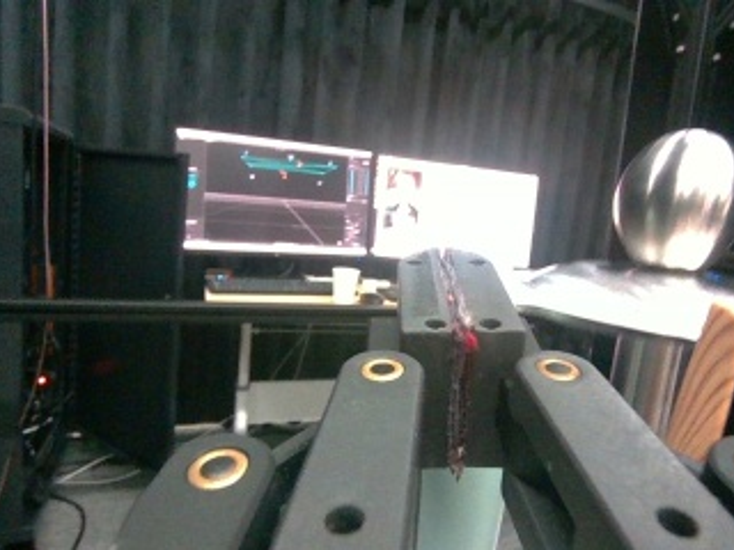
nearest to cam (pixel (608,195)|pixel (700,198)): pixel (700,198)
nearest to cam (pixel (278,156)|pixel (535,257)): pixel (278,156)
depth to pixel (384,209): 1.61 metres
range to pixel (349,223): 1.59 metres
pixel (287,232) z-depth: 1.53 metres
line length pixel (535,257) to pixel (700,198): 2.32 metres
